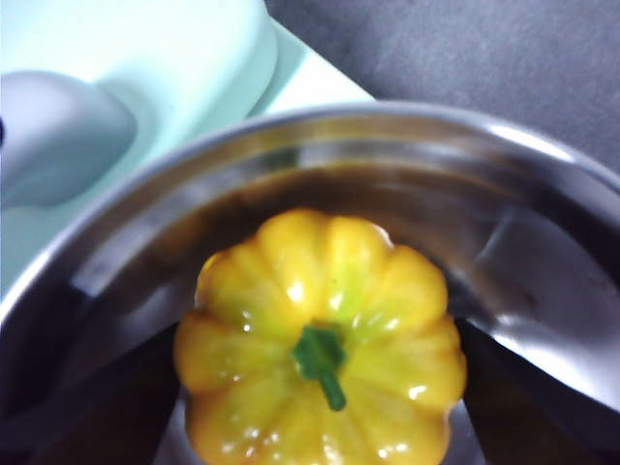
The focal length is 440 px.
Distance from the claw tips to the yellow pumpkin @ [320, 292] is estimated at 3 centimetres.
